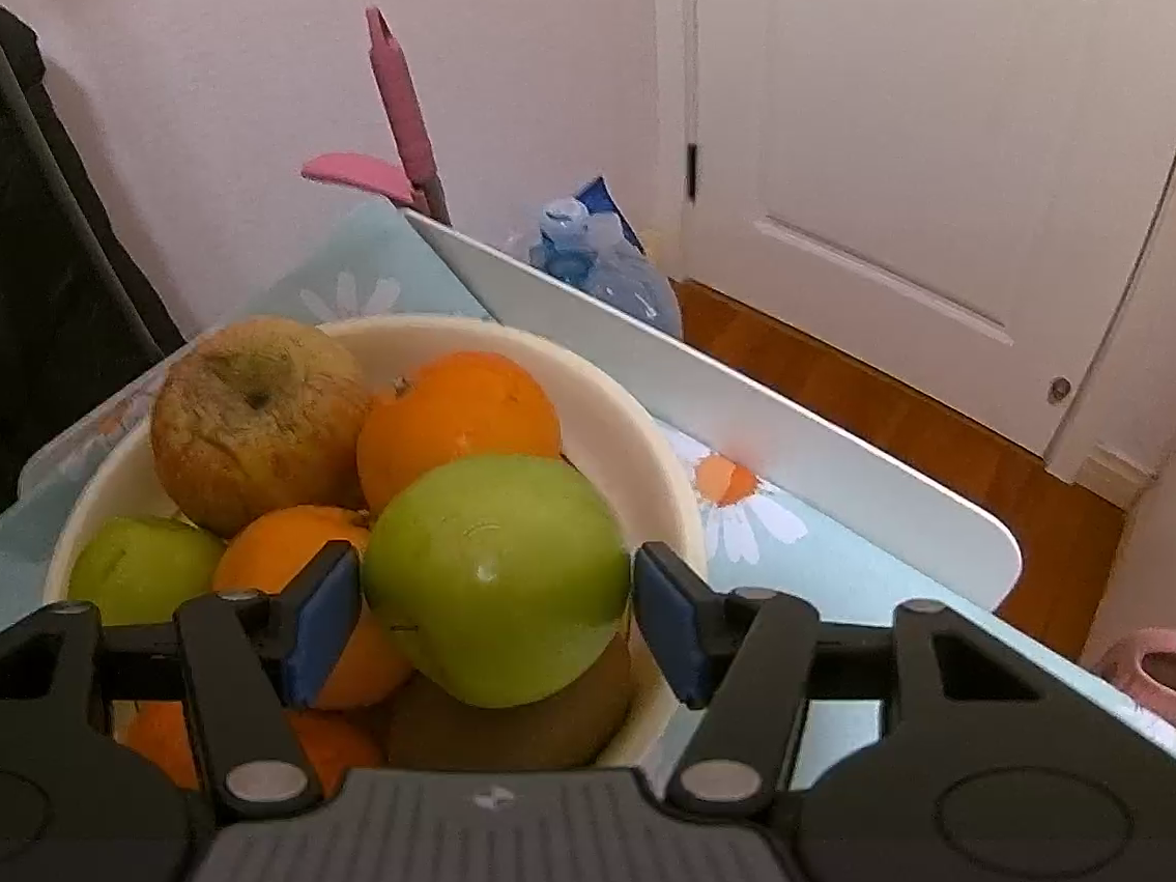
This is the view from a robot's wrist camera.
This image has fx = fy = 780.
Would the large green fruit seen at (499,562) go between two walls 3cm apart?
nope

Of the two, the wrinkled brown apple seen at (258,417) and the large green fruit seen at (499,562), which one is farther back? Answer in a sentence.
Comparing the large green fruit seen at (499,562) and the wrinkled brown apple seen at (258,417), the more distant object is the wrinkled brown apple.

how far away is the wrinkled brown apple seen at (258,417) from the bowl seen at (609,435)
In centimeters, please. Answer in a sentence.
The straight-line distance between the bowl seen at (609,435) and the wrinkled brown apple seen at (258,417) is 10.7cm.

